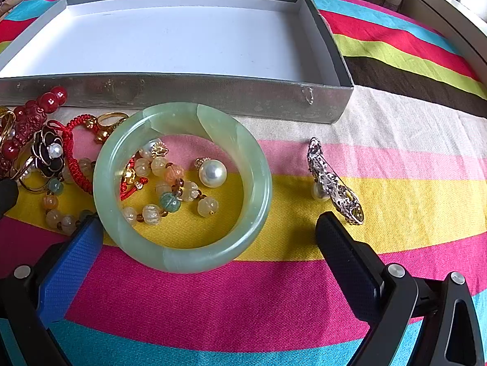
relative to the empty silver box @ (135, 92), is the silver brooch down or up in the photo
down
In the picture, would the empty silver box @ (135, 92) be moved right or left to get to the silver brooch?
right
Which way across the photo must the silver brooch be dragged so that it reaches the loose pearl? Answer right or left.
left
Given the empty silver box @ (135, 92), is the loose pearl down or up from it in the picture?
down
